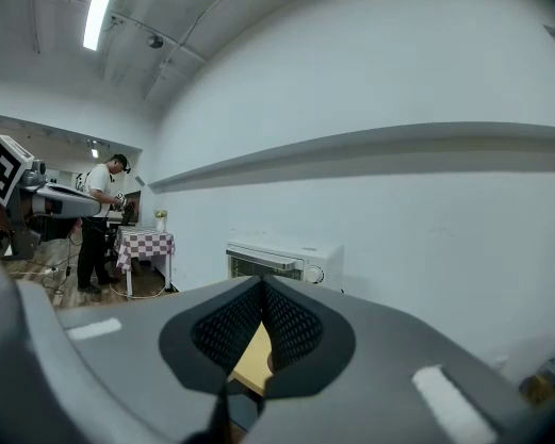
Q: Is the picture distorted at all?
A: Yes, wide-angle distortion
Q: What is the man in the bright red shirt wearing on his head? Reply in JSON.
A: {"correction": "the man's shirt is white, not bright red", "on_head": "a dark cap or headgear"}
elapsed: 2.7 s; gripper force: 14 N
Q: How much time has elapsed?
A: The elapsed time is 2.7 s.
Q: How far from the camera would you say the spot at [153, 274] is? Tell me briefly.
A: Close to 7.1 feet.
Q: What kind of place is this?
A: An indoor room or workspace
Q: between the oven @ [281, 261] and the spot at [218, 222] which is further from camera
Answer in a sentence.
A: I'd go with the spot at [218, 222].
